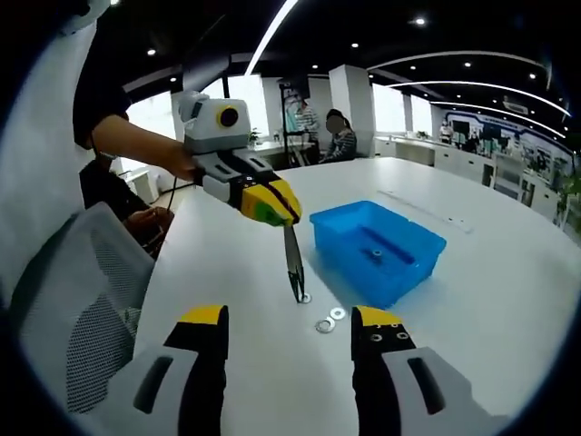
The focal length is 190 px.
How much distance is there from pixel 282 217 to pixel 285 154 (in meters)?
2.061

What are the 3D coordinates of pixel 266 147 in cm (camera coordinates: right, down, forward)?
(-33.3, -98.4, 240.0)

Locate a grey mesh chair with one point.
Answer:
(82, 309)

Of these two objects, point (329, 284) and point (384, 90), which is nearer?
point (329, 284)

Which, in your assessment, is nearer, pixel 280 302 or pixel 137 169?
pixel 280 302

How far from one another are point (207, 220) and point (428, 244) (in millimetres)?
451

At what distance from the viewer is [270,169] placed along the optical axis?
0.205 m

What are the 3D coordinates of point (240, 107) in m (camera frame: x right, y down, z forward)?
(-0.058, -0.129, 0.184)

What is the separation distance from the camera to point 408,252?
24.3 centimetres

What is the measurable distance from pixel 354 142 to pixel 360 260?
2210 millimetres

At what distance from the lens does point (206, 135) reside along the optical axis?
178 mm

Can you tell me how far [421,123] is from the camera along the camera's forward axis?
4.639 metres

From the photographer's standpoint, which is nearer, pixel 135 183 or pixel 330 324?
pixel 330 324

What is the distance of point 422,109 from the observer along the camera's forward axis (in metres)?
4.440

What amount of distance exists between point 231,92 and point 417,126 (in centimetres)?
554.0

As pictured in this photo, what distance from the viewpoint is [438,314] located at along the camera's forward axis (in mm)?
148

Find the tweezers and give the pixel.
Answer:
(294, 258)

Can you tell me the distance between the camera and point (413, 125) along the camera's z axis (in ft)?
15.238

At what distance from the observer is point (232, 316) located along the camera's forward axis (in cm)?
19.1
